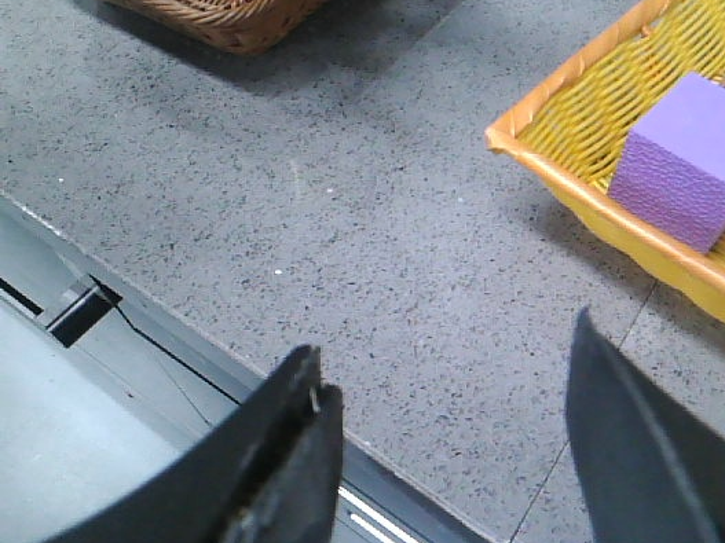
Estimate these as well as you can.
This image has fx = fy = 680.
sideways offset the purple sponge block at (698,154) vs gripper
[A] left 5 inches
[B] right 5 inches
B
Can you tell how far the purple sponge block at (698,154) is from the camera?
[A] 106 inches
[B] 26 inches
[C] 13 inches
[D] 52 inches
C
